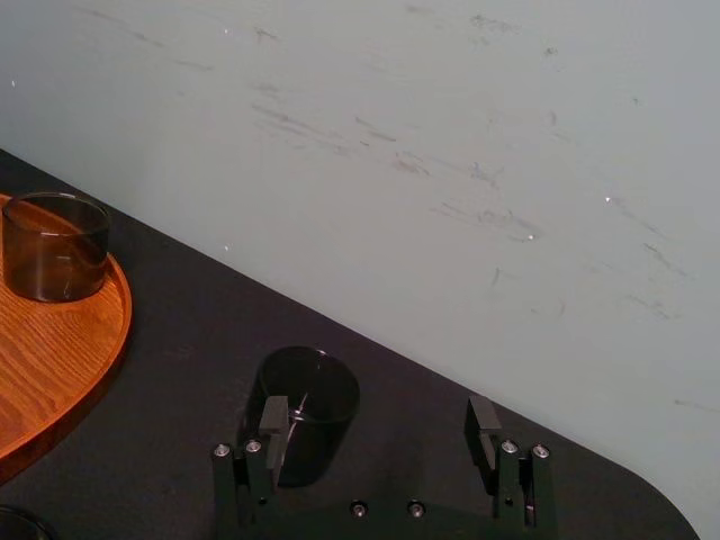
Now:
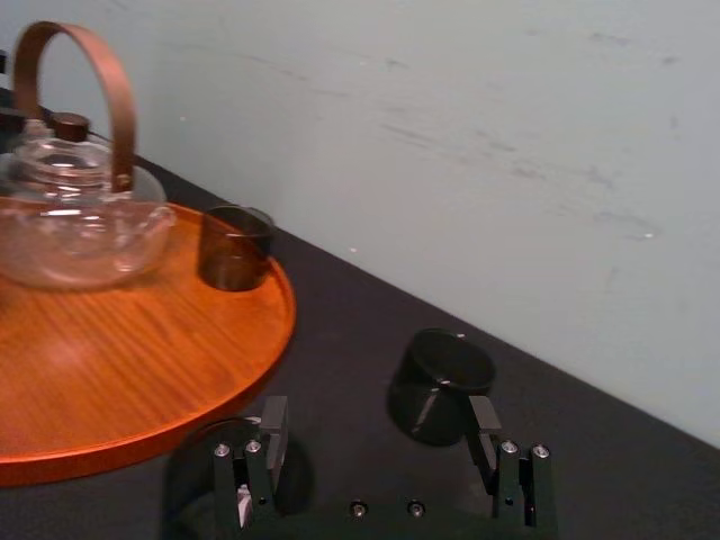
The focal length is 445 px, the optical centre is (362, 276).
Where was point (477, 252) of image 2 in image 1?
[359, 252]
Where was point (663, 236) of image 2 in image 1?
[544, 239]
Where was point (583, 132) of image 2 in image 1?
[465, 125]
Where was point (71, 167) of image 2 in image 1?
out of view
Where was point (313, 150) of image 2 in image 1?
[174, 131]
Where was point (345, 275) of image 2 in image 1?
[213, 277]
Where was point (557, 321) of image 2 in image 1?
[442, 326]
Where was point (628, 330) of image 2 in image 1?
[511, 335]
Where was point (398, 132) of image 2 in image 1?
[270, 114]
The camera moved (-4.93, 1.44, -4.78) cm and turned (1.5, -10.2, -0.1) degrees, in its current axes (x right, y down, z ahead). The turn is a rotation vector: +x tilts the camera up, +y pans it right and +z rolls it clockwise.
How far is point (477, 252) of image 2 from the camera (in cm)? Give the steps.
Same point in image 1: (359, 252)
Lens distortion: small
With the camera's turn undone = (359, 252) rotated by (-1.5, 10.2, 0.1) degrees = (439, 263)
Parallax in x = 439 − 477 = -38 px
Pixels from centre = 439 − 362 = 77 px
Depth = (focal length × move right − pixels from centre × move ahead) ÷ parallax = (445 × (-4.93) − 77 × (-4.78)) ÷ (-38) = (-2193.85 − (-368.06)) ÷ (-38) = -1825.79 ÷ (-38) = 48.0 cm
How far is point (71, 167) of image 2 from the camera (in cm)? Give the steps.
Same point in image 1: out of view, so can't triangulate
Depth by eye ≈ 32.5 cm
